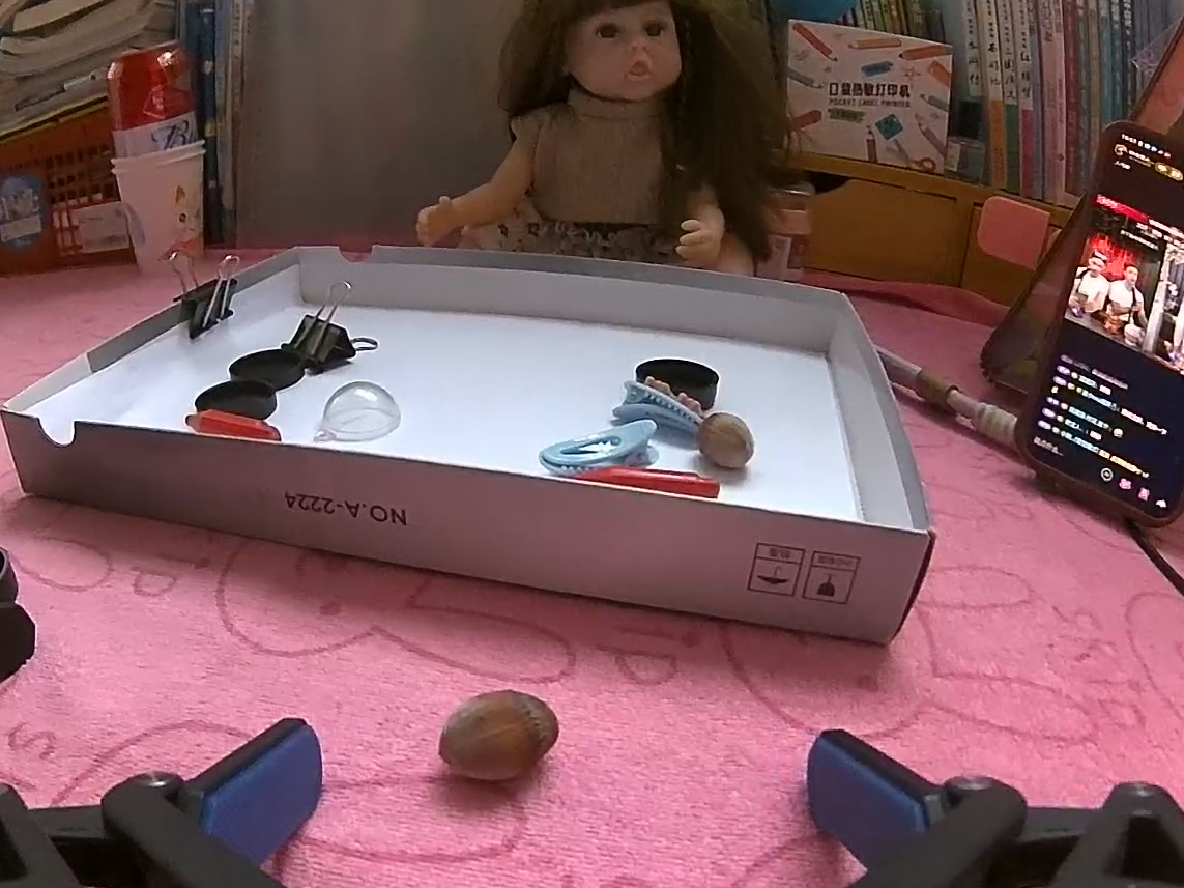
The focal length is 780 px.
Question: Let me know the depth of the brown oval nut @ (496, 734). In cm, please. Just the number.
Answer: 14.9

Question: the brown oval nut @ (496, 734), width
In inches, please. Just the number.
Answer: 0.9

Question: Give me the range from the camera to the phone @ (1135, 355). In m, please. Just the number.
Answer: 0.239

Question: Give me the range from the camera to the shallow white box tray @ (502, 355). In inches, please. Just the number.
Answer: 13.5

